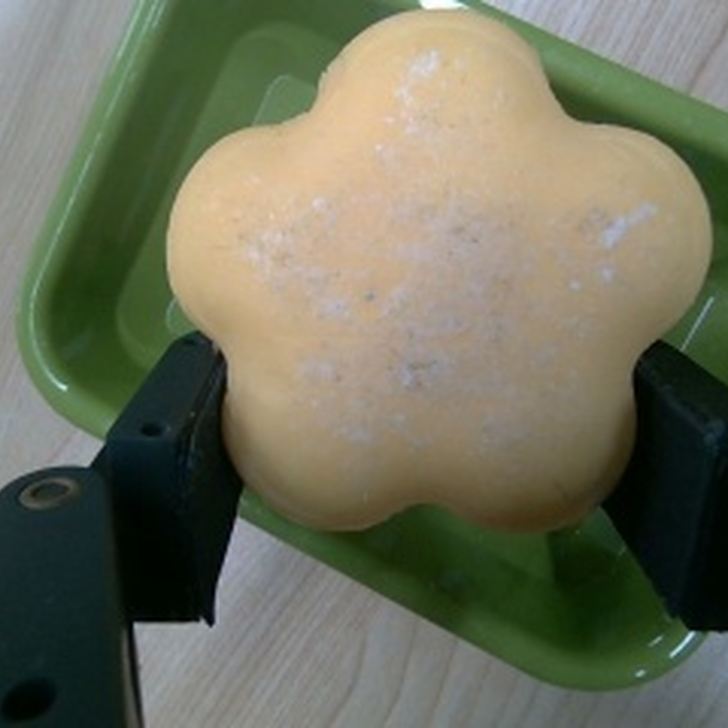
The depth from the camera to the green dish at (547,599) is 4.6 inches.
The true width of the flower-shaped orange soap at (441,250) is 2.1 inches.
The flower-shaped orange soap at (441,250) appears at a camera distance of 2.4 inches.
